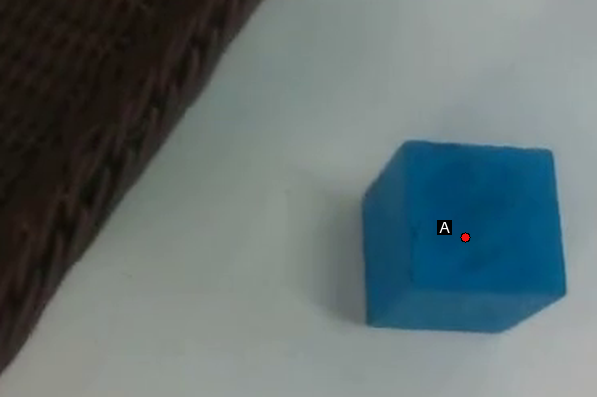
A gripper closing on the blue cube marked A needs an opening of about 6.6 centimeters.
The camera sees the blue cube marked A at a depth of 30.1 centimeters.
